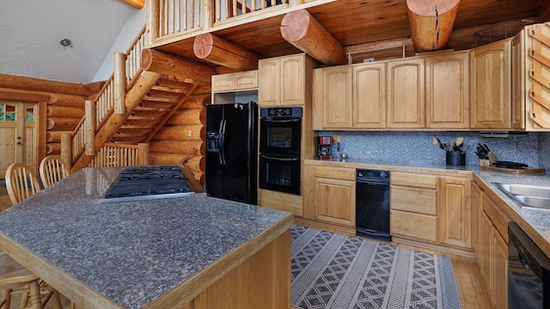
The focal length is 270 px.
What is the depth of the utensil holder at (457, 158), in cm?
288.1
